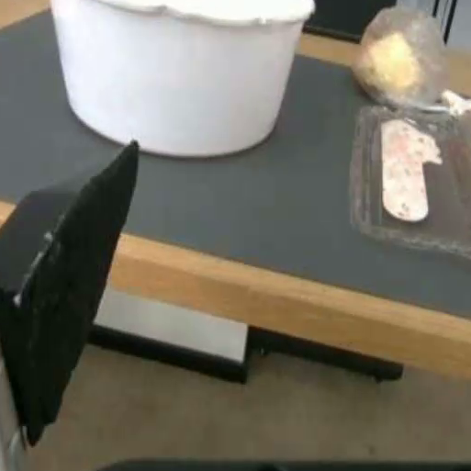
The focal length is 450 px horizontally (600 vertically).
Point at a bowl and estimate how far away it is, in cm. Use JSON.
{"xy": [178, 72], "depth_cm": 30.2}
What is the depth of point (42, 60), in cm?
43.4
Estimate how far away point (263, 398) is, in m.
1.203
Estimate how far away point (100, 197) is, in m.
0.103
